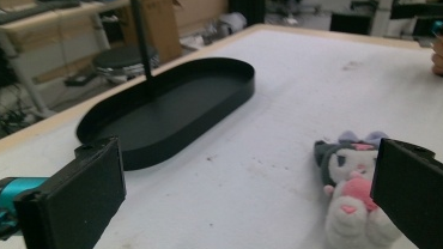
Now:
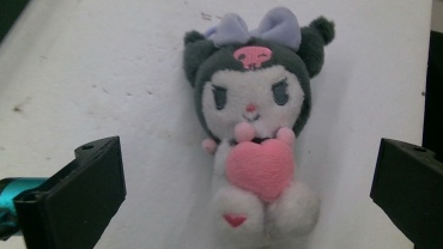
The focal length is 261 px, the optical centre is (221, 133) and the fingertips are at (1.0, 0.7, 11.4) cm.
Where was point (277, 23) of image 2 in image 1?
[376, 137]
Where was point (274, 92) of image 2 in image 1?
[374, 161]
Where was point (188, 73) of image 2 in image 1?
[317, 157]
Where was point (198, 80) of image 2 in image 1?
[324, 159]
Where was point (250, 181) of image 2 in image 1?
[359, 193]
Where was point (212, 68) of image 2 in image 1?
[337, 148]
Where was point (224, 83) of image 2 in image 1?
[344, 153]
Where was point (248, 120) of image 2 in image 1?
[358, 172]
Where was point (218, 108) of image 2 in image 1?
[339, 165]
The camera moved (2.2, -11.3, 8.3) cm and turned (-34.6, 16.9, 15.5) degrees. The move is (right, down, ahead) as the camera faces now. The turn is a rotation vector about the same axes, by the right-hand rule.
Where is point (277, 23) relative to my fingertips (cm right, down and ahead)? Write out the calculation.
Same point in image 1: (376, 137)
Lens distortion: small
Corrected for the turn = (376, 137) rotated by (34.6, -16.9, -15.5) degrees = (279, -68)
Parallax in y = -68 - 23 = -91 px
Pixels from centre = -68 - 133 = -201 px
Depth = (focal length * move down - pixels from centre * move ahead) / parallax = (261 * (-11.3) - (-201) * 8.3) / (-91) = (-2949.3 - (-1668.3)) / (-91) = -1281 / (-91) = 14.1 cm
Right of the camera = (x - centre x) * depth / focal length = (277 - 221) * 14.1 / 261 = 3.0 cm
Down from the camera = (y - centre y) * depth / focal length = (23 - 133) * 14.1 / 261 = -5.9 cm
From the fingertips = (right, down, depth) - fingertips = (3.0, -5.9, 14.1) - (1.0, 0.7, 11.4) = (2.0, -6.6, 2.7) cm
Would the fingertips close on that exact spot? no
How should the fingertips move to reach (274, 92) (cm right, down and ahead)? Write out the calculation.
Same point in image 1: (374, 161)
Lens distortion: small
Corrected for the turn = (374, 161) rotated by (34.6, -16.9, -15.5) degrees = (278, -37)
Parallax in y = -37 - 92 = -129 px
Pixels from centre = -37 - 133 = -170 px
Depth = (focal length * move down - pixels from centre * move ahead) / parallax = (261 * (-11.3) - (-170) * 8.3) / (-129) = (-2949.3 - (-1411)) / (-129) = -1538.3 / (-129) = 11.9 cm
Right of the camera = (x - centre x) * depth / focal length = (274 - 221) * 11.9 / 261 = 2.4 cm
Down from the camera = (y - centre y) * depth / focal length = (92 - 133) * 11.9 / 261 = -1.9 cm
From the fingertips = (right, down, depth) - fingertips = (2.4, -1.9, 11.9) - (1.0, 0.7, 11.4) = (1.4, -2.6, 0.5) cm
Would the fingertips close on that exact spot? no
